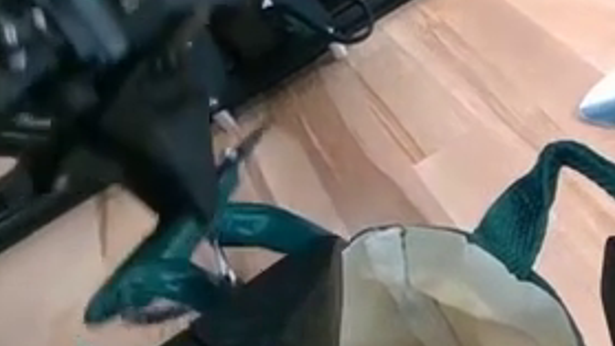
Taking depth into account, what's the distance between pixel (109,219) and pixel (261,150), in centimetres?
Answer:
13.1
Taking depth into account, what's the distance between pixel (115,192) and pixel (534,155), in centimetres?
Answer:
34.0
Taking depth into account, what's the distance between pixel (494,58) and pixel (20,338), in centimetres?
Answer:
38.7
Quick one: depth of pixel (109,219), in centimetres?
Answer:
57.8
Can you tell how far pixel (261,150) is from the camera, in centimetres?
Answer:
54.9
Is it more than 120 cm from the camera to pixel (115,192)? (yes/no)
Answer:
no
